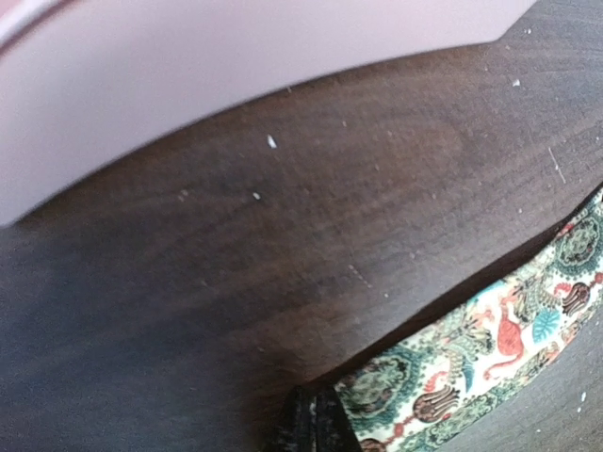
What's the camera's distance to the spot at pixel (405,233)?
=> 4.4 inches.
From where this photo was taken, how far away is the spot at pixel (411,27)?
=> 3.6 inches.
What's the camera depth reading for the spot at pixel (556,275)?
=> 4.0 inches.
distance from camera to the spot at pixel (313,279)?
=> 4.4 inches.
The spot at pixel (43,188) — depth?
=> 3.9 inches.
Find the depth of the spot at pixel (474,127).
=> 4.6 inches.
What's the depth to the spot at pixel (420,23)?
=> 3.5 inches.
